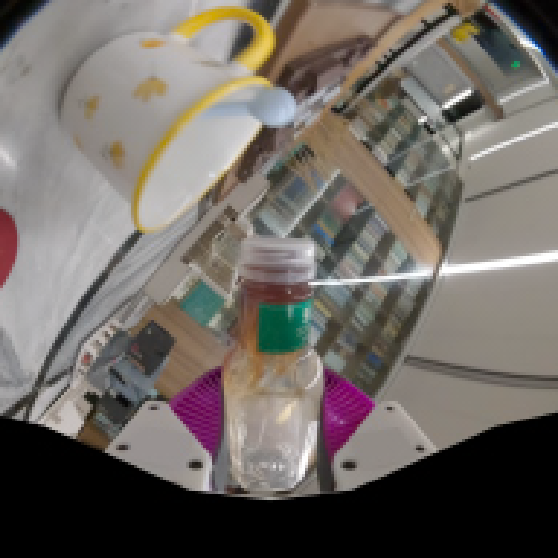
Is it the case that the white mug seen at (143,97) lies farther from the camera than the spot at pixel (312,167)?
Nope
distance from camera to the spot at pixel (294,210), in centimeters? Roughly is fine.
Around 258 cm.
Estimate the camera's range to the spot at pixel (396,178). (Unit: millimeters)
About 3133 mm from the camera.
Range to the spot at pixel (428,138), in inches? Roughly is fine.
That's 142 in.
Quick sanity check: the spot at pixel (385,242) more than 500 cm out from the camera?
Nope
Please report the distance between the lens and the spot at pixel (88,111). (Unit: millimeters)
Looks like 67 mm.
